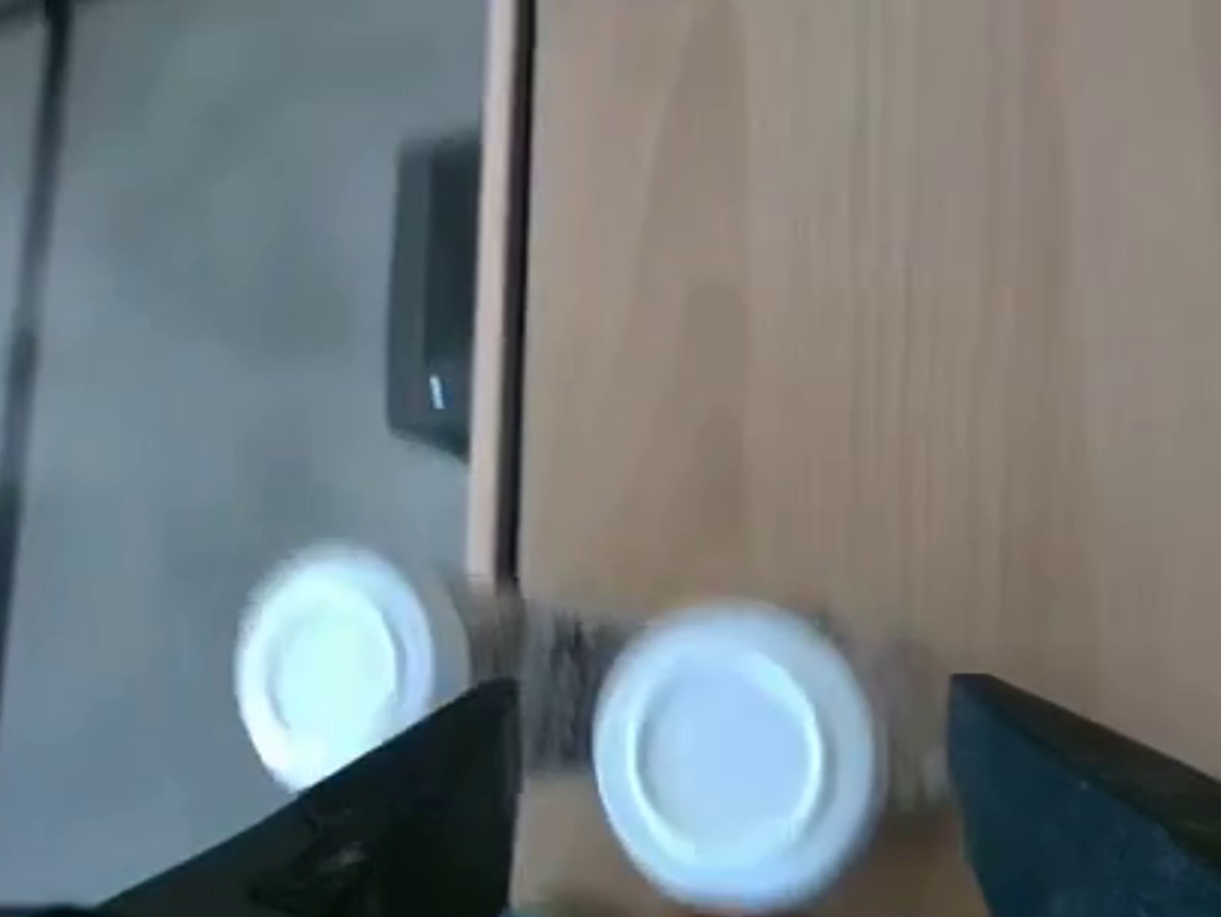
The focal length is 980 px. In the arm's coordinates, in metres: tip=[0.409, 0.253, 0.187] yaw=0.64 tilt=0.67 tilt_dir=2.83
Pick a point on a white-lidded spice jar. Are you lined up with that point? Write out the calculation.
White-lidded spice jar: pixel (723, 753)
Going straight down, the gripper lands at: (827, 720)
Error right in the picture: about -0.017 m
Error up in the picture: about -0.004 m
Picture right, in the arm's axes = (cos(yaw), sin(yaw)) = (cos(0.64), sin(0.64)) = (0.802, 0.597)
Picture up, in the arm's axes = (-sin(yaw), cos(yaw)) = (-0.597, 0.802)
Move = error right * picture right + error up * picture up = -0.017 * (0.802, 0.597) + (-0.004) * (-0.597, 0.802) = (-0.011, -0.013) m
Goal = tip + move = (0.409, 0.253) + (-0.011, -0.013) = (0.398, 0.240) m
Length of the move = sqrt((-0.011)^2 + (-0.013)^2) = 0.017 m
Lined up (within 0.02 m)? 0.017 < 0.02, so yes
